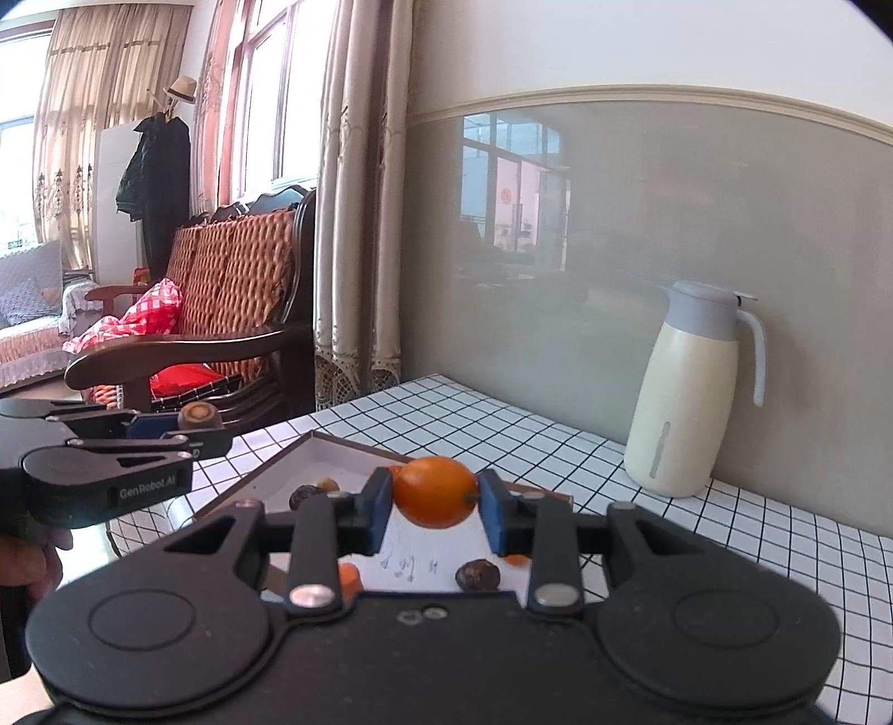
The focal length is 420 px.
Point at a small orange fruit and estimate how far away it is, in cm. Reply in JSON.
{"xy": [435, 492], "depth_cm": 12.9}
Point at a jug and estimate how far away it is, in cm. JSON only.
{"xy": [680, 419], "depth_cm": 44.9}
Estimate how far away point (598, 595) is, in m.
0.33
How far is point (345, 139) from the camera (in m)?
0.72
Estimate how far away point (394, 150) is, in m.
0.73
